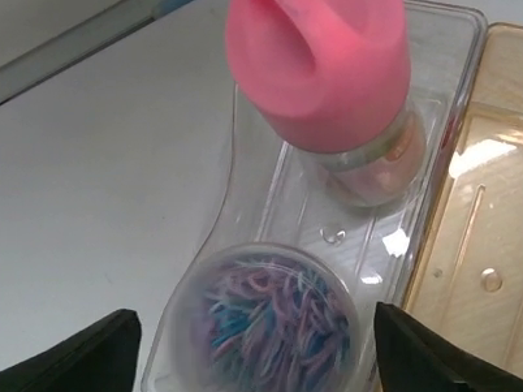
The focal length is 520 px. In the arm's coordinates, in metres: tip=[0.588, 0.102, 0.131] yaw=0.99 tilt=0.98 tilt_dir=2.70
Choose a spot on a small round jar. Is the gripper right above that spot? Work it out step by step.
Small round jar: pixel (269, 332)
Where the gripper would land: (282, 313)
Error right in the picture: about -0.004 m
Error up in the picture: about -0.008 m
Picture right, in the arm's axes = (cos(yaw), sin(yaw)) = (cos(0.99), sin(0.99)) = (0.549, 0.836)
Picture up, in the arm's axes = (-sin(yaw), cos(yaw)) = (-0.836, 0.549)
Move = error right * picture right + error up * picture up = -0.004 * (0.549, 0.836) + (-0.008) * (-0.836, 0.549) = (0.004, -0.008) m
Target = tip + move = (0.588, 0.102) + (0.004, -0.008) = (0.592, 0.094) m
Length of the move = sqrt(0.004^2 + (-0.008)^2) = 0.009 m
Lined up (within 0.02 m)? 0.009 < 0.02, so yes
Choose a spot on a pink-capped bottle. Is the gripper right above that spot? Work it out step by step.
Pink-capped bottle: pixel (324, 52)
Where the gripper would land: (282, 313)
Error right in the picture: about 0.026 m
Error up in the picture: about 0.054 m
Picture right, in the arm's axes = (cos(yaw), sin(yaw)) = (cos(0.99), sin(0.99)) = (0.549, 0.836)
Picture up, in the arm's axes = (-sin(yaw), cos(yaw)) = (-0.836, 0.549)
Move = error right * picture right + error up * picture up = 0.026 * (0.549, 0.836) + 0.054 * (-0.836, 0.549) = (-0.031, 0.051) m
Target = tip + move = (0.588, 0.102) + (-0.031, 0.051) = (0.557, 0.153) m
Length of the move = sqrt((-0.031)^2 + 0.051^2) = 0.060 m
Lined up (within 0.02 m)? 0.060 >= 0.02, so no
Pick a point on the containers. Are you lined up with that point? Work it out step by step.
Containers: pixel (519, 249)
Where the gripper would land: (282, 313)
Error right in the picture: about 0.095 m
Error up in the picture: about 0.025 m
Picture right, in the arm's axes = (cos(yaw), sin(yaw)) = (cos(0.99), sin(0.99)) = (0.549, 0.836)
Picture up, in the arm's axes = (-sin(yaw), cos(yaw)) = (-0.836, 0.549)
Move = error right * picture right + error up * picture up = 0.095 * (0.549, 0.836) + 0.025 * (-0.836, 0.549) = (0.031, 0.093) m
Target = tip + move = (0.588, 0.102) + (0.031, 0.093) = (0.619, 0.195) m
Length of the move = sqrt(0.031^2 + 0.093^2) = 0.098 m
Lined up (within 0.02 m)? 0.098 >= 0.02, so no
